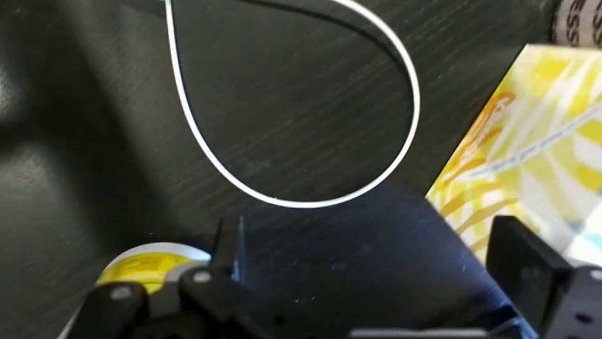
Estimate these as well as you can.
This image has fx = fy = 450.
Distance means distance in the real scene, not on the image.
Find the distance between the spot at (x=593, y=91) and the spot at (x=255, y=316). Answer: 17.9 cm.
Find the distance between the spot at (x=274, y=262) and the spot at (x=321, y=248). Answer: 3.5 cm.
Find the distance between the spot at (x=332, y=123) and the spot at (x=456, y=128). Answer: 8.1 cm.
